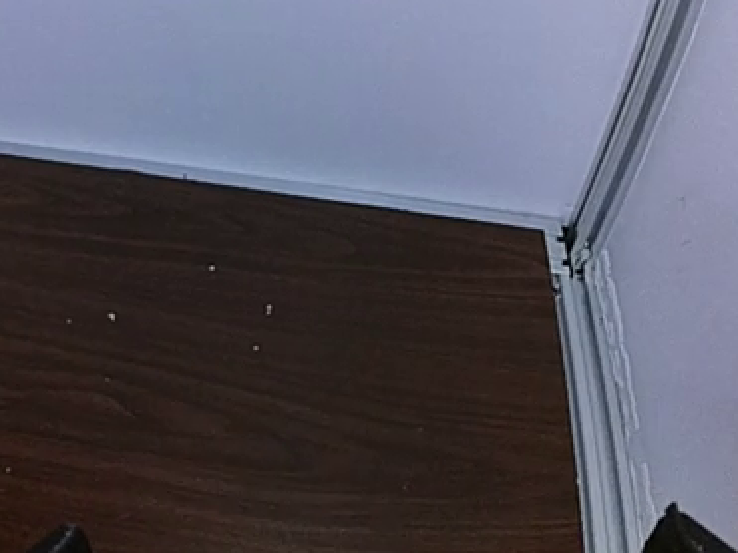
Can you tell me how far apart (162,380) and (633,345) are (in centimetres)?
34.0

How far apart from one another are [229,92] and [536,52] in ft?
0.833

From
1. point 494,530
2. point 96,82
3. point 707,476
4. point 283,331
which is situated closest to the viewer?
point 707,476

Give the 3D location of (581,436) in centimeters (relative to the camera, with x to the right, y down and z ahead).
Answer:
(14.4, 11.1, 43.8)

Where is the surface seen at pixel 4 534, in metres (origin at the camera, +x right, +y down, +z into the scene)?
(-0.209, 0.155, 0.337)

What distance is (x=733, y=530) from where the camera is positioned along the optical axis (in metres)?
0.314

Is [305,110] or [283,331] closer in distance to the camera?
[283,331]

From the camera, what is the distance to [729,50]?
0.394m

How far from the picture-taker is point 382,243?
546 mm

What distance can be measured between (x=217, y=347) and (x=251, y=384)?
38mm

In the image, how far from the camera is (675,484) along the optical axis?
386mm

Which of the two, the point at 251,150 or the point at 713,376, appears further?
the point at 251,150

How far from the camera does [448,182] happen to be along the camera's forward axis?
591 millimetres

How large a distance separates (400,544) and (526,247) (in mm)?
285

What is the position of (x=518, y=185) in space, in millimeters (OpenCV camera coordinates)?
(133, -79, 588)

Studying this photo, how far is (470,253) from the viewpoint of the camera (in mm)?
549

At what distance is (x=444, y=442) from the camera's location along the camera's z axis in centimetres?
42.6

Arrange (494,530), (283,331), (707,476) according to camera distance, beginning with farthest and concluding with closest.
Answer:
(283,331), (494,530), (707,476)

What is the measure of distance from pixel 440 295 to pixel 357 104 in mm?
171

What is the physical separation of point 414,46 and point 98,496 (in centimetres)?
39.2

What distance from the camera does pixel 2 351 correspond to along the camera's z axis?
0.422 meters

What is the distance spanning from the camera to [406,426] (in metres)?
0.430

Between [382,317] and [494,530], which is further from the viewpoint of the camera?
[382,317]
